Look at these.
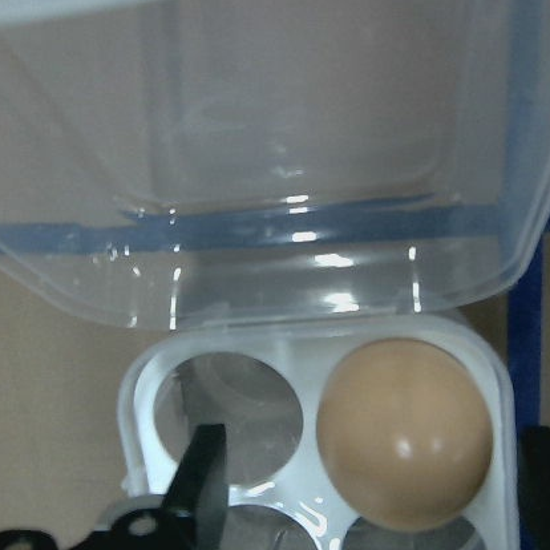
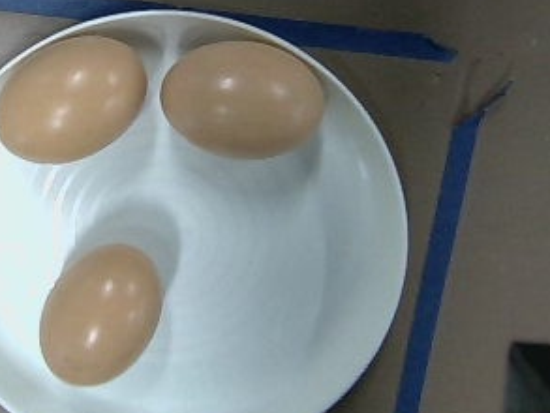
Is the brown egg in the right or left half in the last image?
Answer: left
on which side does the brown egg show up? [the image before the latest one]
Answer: right
